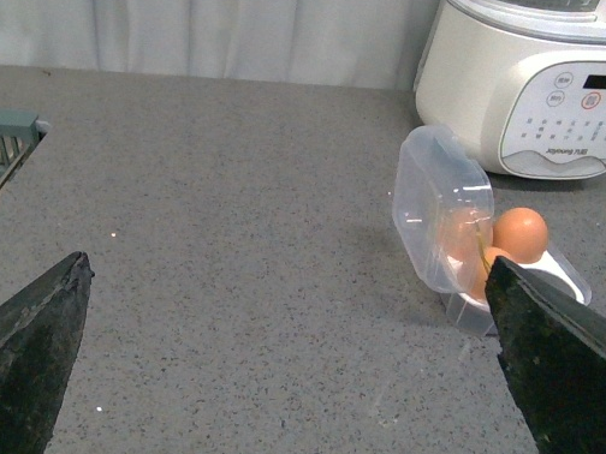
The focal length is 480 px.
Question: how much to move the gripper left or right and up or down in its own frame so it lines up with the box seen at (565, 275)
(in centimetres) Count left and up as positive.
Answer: -24.0, -17.8

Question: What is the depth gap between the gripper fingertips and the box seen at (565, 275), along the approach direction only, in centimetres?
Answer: 20.0

